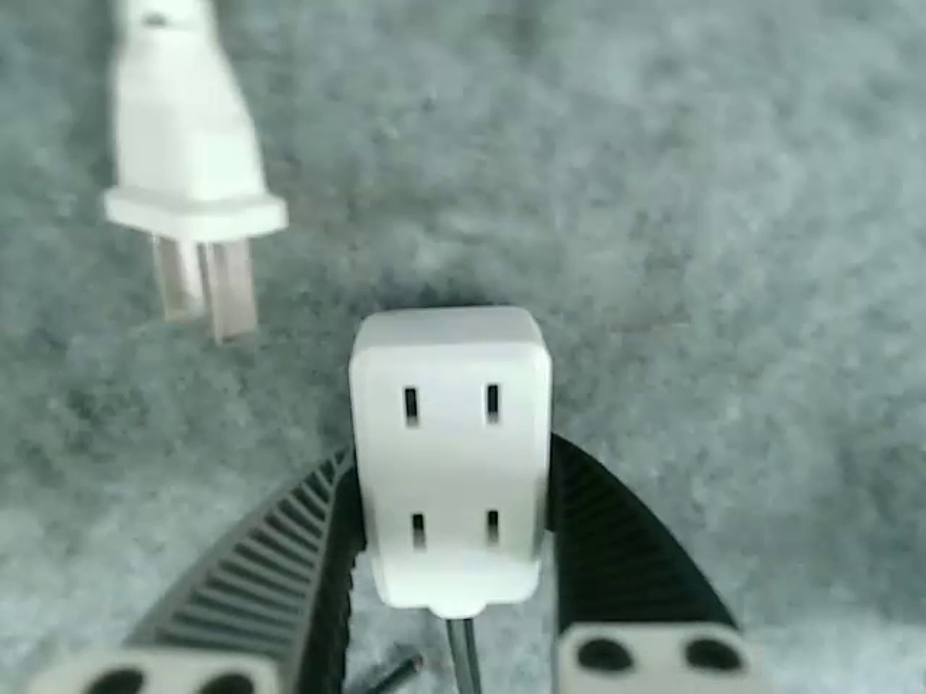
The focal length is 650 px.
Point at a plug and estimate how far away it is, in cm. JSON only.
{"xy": [452, 386], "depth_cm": 9.8}
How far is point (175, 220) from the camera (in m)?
0.08
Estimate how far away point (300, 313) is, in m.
0.11
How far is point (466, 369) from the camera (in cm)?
9.7
